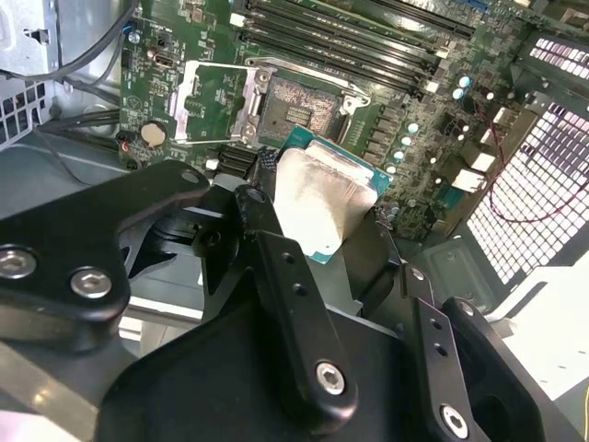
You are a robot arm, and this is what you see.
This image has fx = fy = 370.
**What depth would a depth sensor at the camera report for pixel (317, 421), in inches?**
Roughly 2.2 in.

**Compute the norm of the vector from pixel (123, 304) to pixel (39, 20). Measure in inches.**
That's roughly 8.1 in.

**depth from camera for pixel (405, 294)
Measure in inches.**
The depth is 4.1 in.

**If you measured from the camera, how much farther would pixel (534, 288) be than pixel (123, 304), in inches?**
It's 6.4 in farther away.

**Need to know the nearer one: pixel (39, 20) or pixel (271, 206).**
Pixel (271, 206) is nearer.

